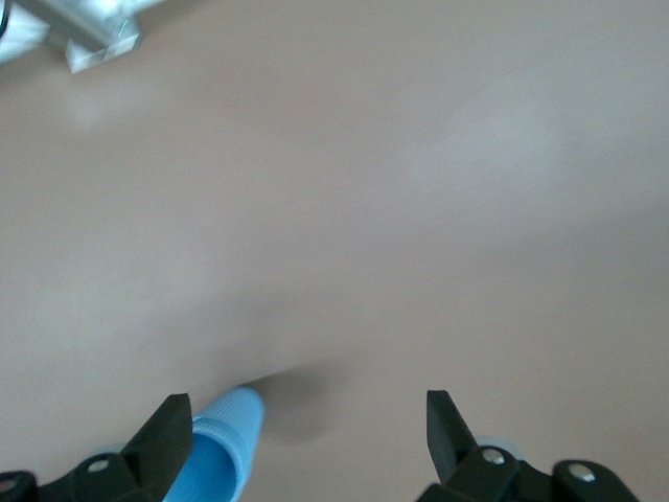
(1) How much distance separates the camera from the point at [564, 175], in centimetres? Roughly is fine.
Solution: Around 43 centimetres
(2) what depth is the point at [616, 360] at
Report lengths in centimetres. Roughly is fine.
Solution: Around 44 centimetres
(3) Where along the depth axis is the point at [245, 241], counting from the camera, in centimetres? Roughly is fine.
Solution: Around 46 centimetres
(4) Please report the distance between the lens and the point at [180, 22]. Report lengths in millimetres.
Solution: Around 445 millimetres
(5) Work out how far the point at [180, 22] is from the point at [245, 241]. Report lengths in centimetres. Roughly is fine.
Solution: Around 25 centimetres
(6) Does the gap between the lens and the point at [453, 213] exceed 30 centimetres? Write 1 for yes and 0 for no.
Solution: 1
